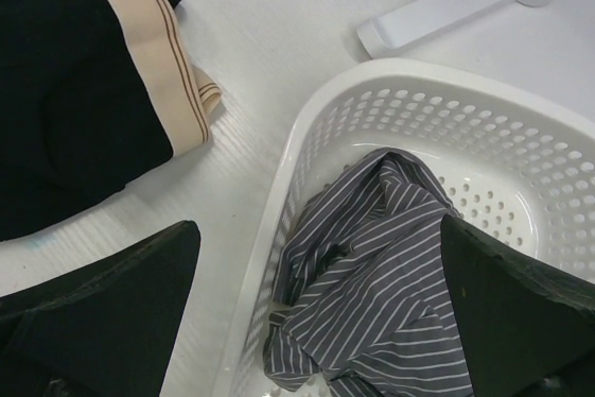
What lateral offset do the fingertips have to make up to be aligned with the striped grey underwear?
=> right by 2.6cm
